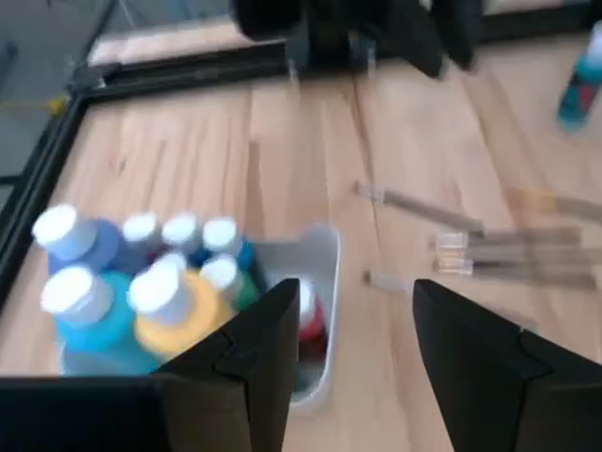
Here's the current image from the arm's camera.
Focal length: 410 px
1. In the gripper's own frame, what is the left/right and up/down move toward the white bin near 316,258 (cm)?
Left 1.6 centimeters / down 9.1 centimeters
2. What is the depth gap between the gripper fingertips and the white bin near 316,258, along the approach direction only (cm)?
23.3 centimeters
